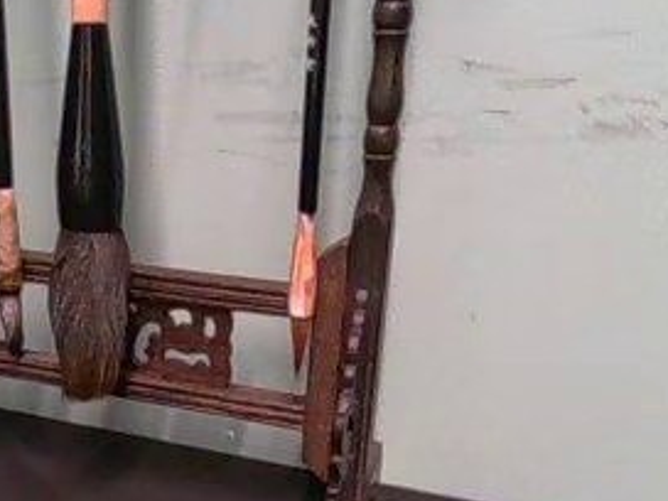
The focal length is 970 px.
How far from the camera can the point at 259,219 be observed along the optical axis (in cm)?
41.6

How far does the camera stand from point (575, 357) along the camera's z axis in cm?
39.7

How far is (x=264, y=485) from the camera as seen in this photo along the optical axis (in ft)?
1.38

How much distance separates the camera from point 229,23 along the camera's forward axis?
1.298 feet

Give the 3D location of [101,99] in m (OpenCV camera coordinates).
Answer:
(-0.081, -0.053, 0.337)

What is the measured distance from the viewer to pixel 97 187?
34.1 centimetres

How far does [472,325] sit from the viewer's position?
404 millimetres

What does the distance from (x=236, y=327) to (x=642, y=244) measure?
6.20 inches

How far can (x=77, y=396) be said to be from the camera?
367mm

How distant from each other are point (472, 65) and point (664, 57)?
0.207ft

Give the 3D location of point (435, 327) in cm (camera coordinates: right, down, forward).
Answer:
(4.1, 3.2, 40.8)

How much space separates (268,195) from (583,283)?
12.8 centimetres

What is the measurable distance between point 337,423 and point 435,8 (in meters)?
0.16

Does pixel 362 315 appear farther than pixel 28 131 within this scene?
No

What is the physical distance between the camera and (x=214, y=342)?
37.7 cm

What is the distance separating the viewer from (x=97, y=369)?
1.180 feet

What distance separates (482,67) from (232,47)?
0.10 meters

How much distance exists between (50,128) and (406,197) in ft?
0.53

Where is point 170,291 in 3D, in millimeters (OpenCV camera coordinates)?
(-63, 15, 370)
